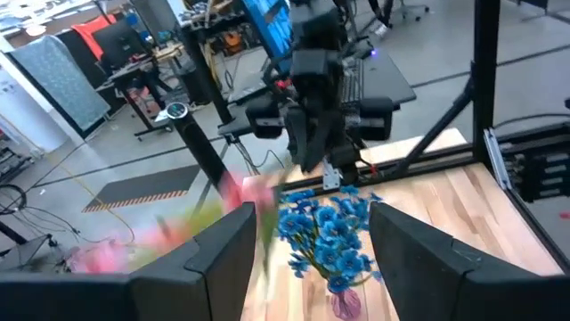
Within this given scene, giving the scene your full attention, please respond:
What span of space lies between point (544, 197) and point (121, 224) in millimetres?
3000

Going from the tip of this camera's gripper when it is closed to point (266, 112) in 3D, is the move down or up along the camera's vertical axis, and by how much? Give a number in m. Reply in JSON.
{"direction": "up", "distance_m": 0.085}

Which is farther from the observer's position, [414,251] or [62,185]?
[62,185]

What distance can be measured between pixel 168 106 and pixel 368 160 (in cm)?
122.4

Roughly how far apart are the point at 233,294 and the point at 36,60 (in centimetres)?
600.8

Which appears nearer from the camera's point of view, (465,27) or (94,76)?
(465,27)

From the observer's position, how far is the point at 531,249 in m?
0.574

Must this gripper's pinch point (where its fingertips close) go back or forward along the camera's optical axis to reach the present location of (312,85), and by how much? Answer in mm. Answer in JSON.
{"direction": "forward", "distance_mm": 233}

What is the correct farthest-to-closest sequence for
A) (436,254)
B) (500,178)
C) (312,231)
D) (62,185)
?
(62,185), (500,178), (312,231), (436,254)

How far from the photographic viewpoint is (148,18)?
160.01 inches

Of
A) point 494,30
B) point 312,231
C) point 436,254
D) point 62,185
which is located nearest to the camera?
point 436,254

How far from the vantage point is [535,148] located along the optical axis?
74.6 cm

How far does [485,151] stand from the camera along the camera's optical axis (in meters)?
0.752

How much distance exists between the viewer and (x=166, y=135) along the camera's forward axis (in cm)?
396.3

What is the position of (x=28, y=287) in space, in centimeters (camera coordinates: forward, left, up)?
(3.5, 3.2, -1.5)

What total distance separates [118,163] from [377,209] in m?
4.326

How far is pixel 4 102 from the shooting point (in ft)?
13.959

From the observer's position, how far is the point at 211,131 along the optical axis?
11.505 feet

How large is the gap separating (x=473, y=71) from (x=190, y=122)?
143.9cm

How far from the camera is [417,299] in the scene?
74 mm

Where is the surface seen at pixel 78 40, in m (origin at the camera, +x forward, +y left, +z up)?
(4.409, 3.227, 1.893)

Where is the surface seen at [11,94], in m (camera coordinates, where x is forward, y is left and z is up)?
(4.303, 4.162, 1.026)

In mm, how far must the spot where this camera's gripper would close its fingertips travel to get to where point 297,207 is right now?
352

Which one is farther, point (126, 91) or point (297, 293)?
point (126, 91)

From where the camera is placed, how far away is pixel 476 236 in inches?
24.93

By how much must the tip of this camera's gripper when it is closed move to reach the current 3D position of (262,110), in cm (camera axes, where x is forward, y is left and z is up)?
(26.8, 4.3, 8.8)

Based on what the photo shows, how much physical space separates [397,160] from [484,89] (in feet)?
0.951
